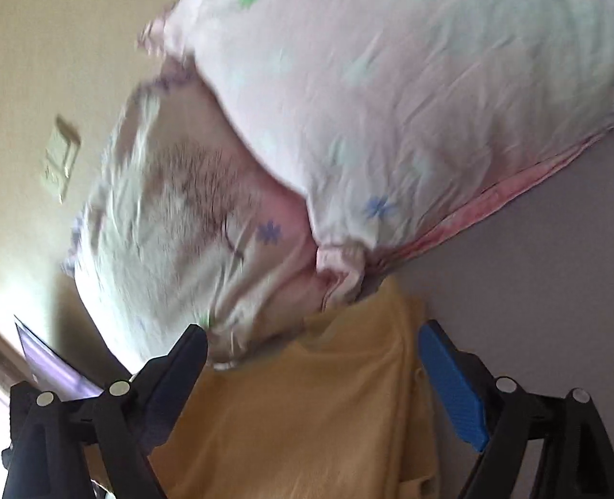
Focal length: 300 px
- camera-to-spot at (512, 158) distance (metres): 0.18
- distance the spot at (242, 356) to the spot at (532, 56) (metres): 0.39
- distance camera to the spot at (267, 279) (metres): 0.28
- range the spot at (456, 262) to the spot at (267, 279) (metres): 0.18
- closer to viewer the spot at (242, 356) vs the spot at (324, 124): spot at (324, 124)
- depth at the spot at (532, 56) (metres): 0.12
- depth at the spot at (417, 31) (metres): 0.12
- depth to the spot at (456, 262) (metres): 0.17
